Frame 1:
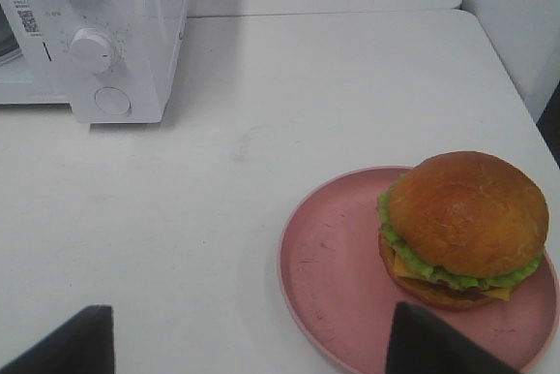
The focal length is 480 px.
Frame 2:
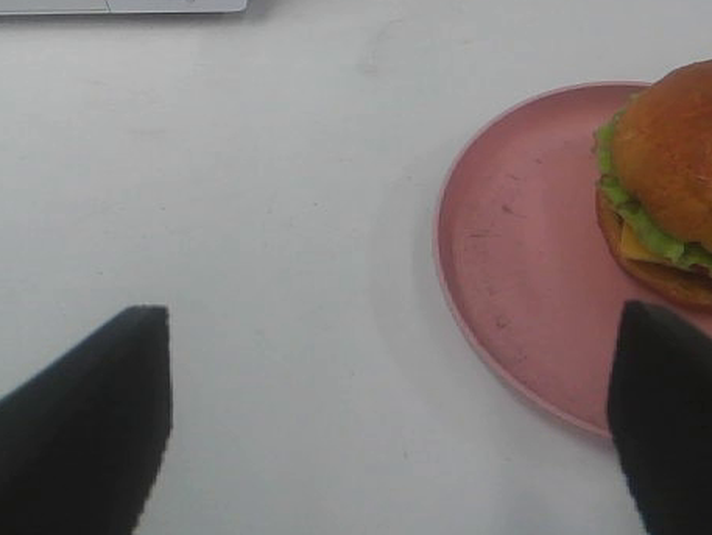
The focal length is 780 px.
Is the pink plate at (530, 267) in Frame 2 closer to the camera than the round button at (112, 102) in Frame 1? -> yep
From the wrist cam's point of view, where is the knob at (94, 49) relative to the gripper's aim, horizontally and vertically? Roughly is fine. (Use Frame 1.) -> 13cm to the left, then 5cm up
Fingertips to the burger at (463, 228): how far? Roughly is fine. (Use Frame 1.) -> 23cm
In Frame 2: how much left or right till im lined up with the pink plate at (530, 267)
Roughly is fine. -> 8cm to the right
